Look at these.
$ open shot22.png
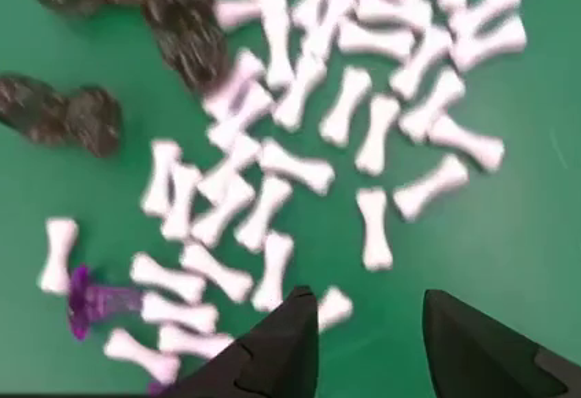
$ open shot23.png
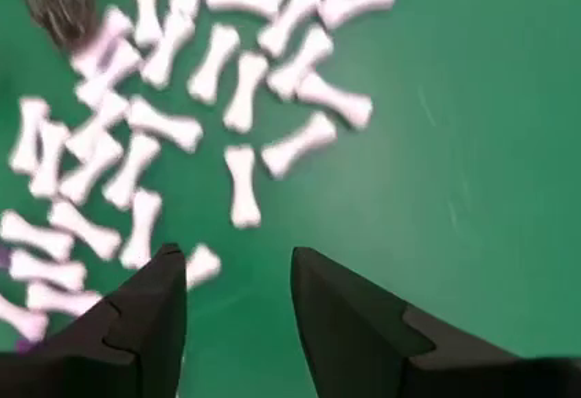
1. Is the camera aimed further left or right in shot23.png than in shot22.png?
right
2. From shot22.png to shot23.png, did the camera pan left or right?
right
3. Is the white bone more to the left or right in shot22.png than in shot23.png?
right
